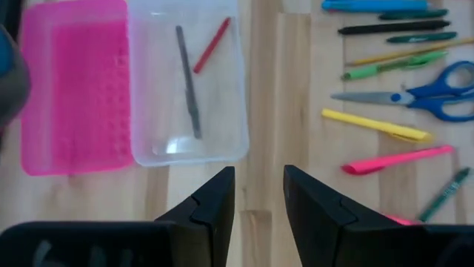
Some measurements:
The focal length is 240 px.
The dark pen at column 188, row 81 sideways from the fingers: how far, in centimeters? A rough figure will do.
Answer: 8 centimeters left
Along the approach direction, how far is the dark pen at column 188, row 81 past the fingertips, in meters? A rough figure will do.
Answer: Approximately 0.22 meters
